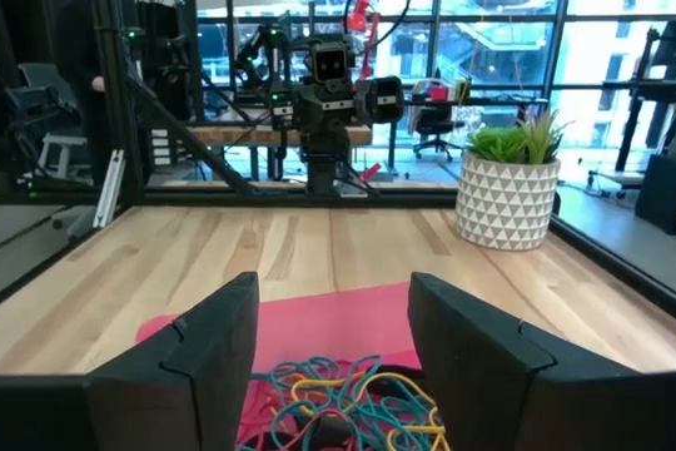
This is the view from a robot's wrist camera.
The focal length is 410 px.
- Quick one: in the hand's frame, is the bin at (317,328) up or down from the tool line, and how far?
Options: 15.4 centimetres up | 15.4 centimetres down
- 15.4 centimetres down
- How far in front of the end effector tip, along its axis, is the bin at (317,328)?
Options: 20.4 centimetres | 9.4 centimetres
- 20.4 centimetres
